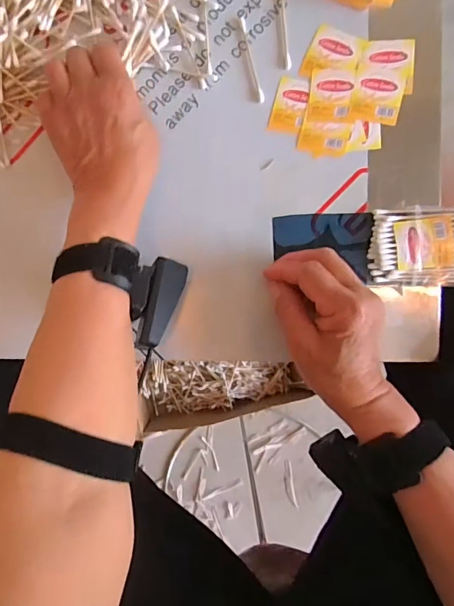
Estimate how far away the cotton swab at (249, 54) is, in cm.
36.1
